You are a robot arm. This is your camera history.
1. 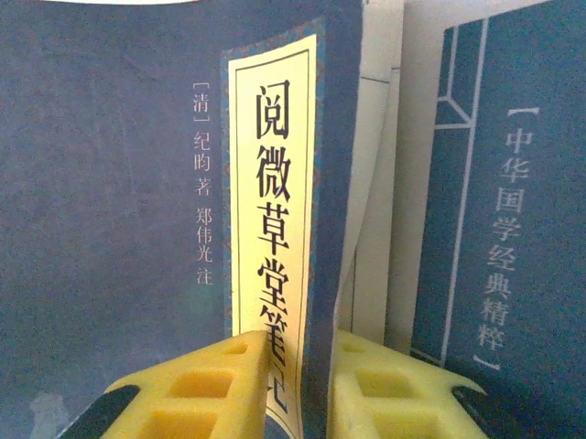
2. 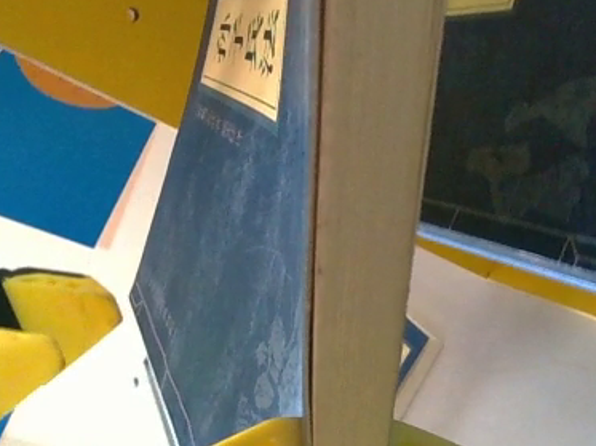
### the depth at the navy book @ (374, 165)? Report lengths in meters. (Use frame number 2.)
0.054 meters

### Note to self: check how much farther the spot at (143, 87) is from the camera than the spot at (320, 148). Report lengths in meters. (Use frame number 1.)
0.039 meters

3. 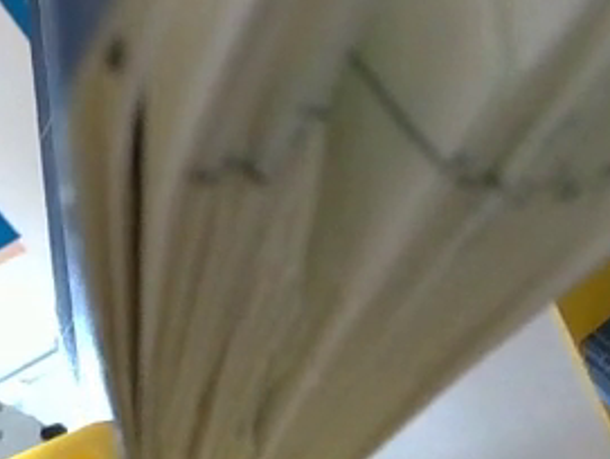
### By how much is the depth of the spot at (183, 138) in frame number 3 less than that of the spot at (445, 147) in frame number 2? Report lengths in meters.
0.179 meters

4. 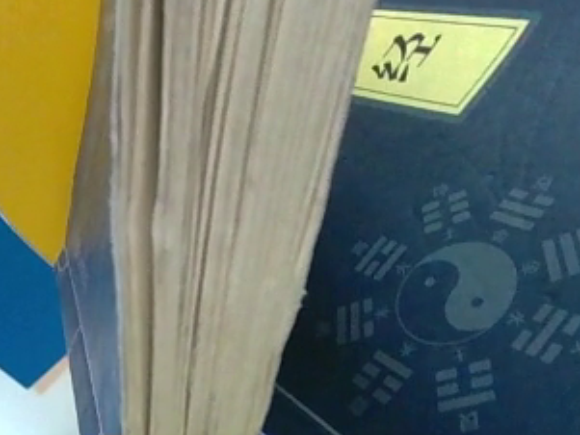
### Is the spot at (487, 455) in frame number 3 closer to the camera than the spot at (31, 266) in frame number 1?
No

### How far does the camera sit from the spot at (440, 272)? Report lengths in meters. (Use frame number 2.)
0.451 meters

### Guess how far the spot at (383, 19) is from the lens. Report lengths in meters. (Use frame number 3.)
0.062 meters

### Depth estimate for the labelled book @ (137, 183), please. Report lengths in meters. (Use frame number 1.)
0.112 meters

